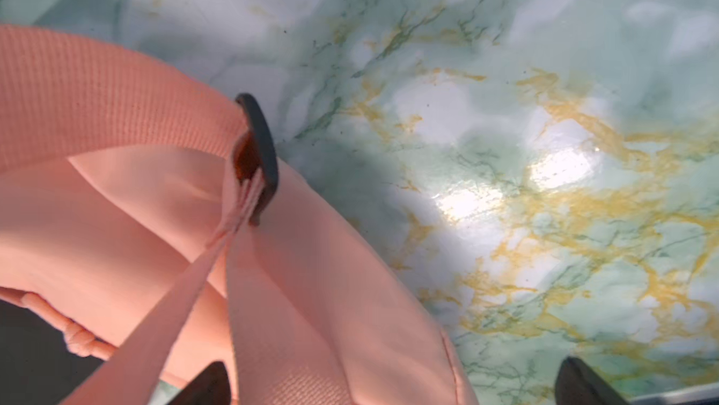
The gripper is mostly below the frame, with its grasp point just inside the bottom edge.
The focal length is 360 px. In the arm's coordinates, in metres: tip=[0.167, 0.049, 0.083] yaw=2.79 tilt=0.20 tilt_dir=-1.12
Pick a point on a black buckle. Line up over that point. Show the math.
Black buckle: pixel (254, 157)
Going straight down, the gripper lands at: (409, 235)
Gap right in the picture ≈ -0.051 m
Gap up in the picture ≈ 0.044 m
Picture right, in the arm's axes = (cos(yaw), sin(yaw)) = (cos(2.79), sin(2.79)) = (-0.939, 0.344)
Picture up, in the arm's axes = (-sin(yaw), cos(yaw)) = (-0.344, -0.939)
Move = gap right * picture right + gap up * picture up = -0.051 * (-0.939, 0.344) + 0.044 * (-0.344, -0.939) = (0.033, -0.059) m
New position = tip + move = (0.167, 0.049) + (0.033, -0.059) = (0.200, -0.010) m
Distance to move = sqrt(0.033^2 + (-0.059)^2) = 0.068 m
Lined up before moving (within 0.02 m)? 0.068 >= 0.02, so no
